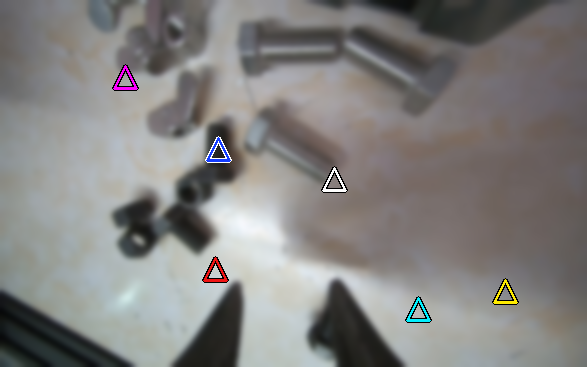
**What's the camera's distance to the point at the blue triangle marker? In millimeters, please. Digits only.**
125

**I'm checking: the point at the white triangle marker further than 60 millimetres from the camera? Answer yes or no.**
yes

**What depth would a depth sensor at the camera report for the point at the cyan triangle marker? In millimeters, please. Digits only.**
123

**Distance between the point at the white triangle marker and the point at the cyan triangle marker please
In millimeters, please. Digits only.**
88

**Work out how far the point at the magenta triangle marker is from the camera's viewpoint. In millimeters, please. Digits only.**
151

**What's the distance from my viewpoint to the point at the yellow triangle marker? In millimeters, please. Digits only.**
112

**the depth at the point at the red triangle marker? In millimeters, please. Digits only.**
151

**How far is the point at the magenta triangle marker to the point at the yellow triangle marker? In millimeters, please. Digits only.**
273

